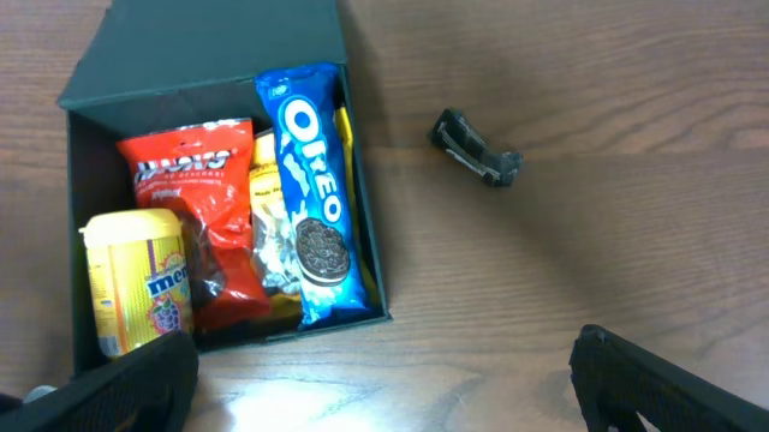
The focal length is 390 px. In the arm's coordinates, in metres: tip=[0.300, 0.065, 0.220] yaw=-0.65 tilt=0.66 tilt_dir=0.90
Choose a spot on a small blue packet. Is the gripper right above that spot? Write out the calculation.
Small blue packet: pixel (294, 89)
Spot straight below the gripper: (377, 325)
Gap right in the image ≈ -0.056 m
Gap up in the image ≈ 0.152 m
Image right, in the arm's axes = (cos(yaw), sin(yaw)) = (cos(-0.65), sin(-0.65)) = (0.796, -0.605)
Image up, in the arm's axes = (-sin(yaw), cos(yaw)) = (0.605, 0.796)
Move = gap right × image right + gap up × image up = -0.056 × (0.796, -0.605) + 0.152 × (0.605, 0.796) = (0.047, 0.155) m
Target = tip + move = (0.300, 0.065) + (0.047, 0.155) = (0.347, 0.220) m
Distance to move = √(0.047² + 0.155²) = 0.162 m
Lined up (within 0.02 m)? 0.162 ≥ 0.02, so no
